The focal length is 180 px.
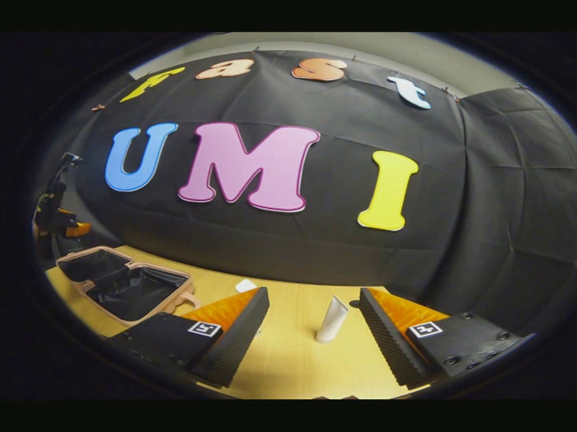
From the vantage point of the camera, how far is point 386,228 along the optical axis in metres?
0.535

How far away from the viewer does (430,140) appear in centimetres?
45.4

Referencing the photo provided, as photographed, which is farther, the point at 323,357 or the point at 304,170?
the point at 304,170

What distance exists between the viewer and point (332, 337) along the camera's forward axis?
0.965 feet

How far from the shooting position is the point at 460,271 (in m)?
0.445

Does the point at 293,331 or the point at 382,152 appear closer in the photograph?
the point at 293,331

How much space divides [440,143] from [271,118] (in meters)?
0.636

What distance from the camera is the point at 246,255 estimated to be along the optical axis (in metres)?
0.563

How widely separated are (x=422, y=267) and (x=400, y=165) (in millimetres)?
488

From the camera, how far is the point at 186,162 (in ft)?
1.534

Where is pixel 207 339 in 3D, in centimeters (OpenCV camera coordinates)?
(-4.1, 6.2, 5.6)

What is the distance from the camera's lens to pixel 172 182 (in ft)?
1.566

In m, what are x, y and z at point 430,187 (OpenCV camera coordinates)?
(0.499, -0.133, 0.495)

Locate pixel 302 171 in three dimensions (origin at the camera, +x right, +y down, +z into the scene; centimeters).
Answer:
(3.6, -14.0, 49.5)

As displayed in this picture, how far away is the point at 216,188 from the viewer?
49.3 cm

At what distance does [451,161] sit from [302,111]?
62.1cm

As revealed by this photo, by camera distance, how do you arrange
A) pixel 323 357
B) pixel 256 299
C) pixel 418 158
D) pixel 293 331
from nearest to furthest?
pixel 256 299
pixel 323 357
pixel 293 331
pixel 418 158

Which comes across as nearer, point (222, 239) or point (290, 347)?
point (290, 347)

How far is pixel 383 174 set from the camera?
19.38 inches

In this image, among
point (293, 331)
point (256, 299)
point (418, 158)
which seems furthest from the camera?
point (418, 158)

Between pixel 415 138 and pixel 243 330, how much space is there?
71.8 cm

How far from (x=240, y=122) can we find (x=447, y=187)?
0.786 meters

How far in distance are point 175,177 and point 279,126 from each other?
1.189ft
